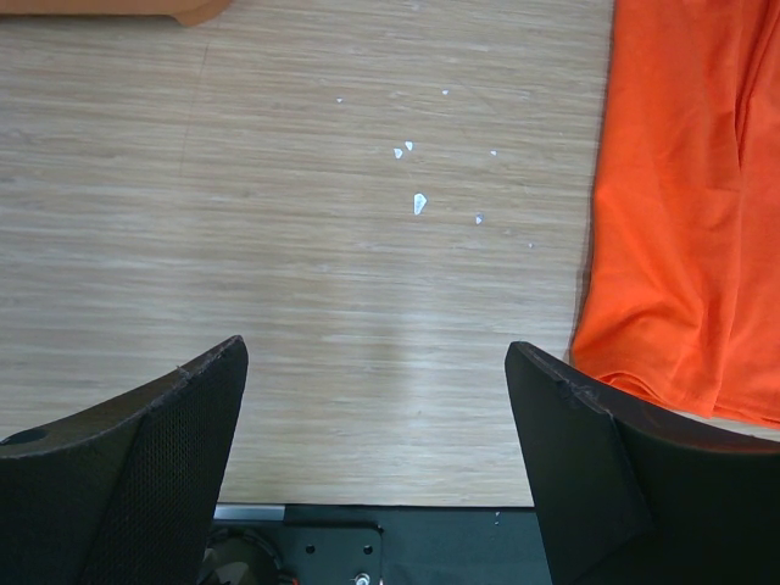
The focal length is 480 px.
- The orange cloth at (678,329) sideways from the fingers: how far? Answer in inches.
- right 8.6 in
- Question for the scene: gripper goes 10 in ahead in its facing direction — is the orange cloth at (678,329) still beyond it?
- no
